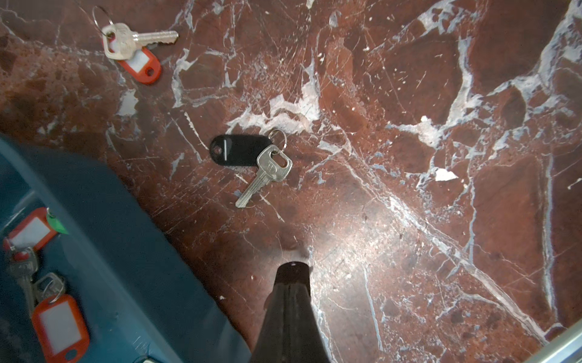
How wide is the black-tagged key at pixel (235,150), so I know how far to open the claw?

About 2.2 centimeters

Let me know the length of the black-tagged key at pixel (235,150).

About 4.2 centimeters

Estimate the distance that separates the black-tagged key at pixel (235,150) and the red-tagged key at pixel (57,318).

About 17.6 centimeters

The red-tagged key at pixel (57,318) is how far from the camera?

About 15.1 centimeters

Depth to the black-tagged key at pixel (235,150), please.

About 15.4 centimeters

